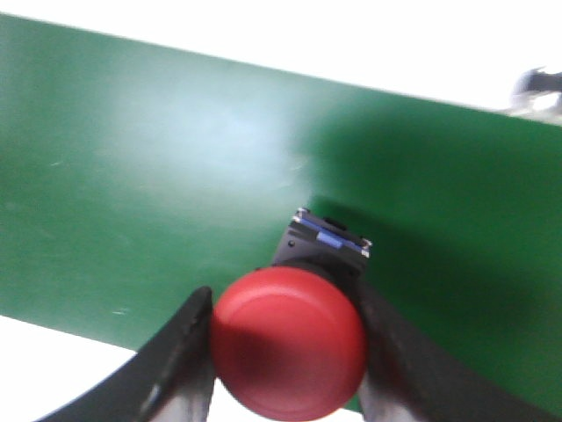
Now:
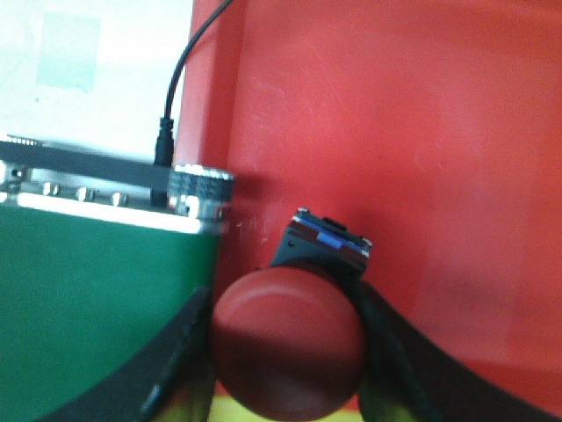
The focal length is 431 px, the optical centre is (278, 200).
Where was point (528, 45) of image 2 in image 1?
out of view
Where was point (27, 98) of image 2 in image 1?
[499, 40]
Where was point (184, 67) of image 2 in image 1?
out of view
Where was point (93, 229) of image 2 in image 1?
out of view
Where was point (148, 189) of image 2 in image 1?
out of view
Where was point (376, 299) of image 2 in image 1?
on the gripper
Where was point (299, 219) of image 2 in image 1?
moved
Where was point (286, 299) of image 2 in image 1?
moved
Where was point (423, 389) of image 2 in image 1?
on the gripper
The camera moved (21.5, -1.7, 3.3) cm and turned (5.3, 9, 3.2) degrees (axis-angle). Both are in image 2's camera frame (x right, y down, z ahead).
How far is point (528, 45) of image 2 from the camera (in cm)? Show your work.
Match in image 1: out of view, so can't triangulate
Depth ≈ 25.2 cm
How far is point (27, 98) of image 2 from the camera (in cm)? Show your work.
Match in image 1: (499, 40)
Lens distortion: small
With the camera's turn undone = (499, 40) rotated by (-5.3, -9, -3.2) degrees = (407, 83)
Parallax in x = 407 − 27 = 380 px
Pixels from centre = 407 − 278 = 129 px
Depth = (focal length × move right − pixels from centre × move ahead) / parallax = (431 × 21.5 − 129 × 3.3) / 380 = (9266.5 − 425.7) / 380 = 8840.8 / 380 = 23.3 cm
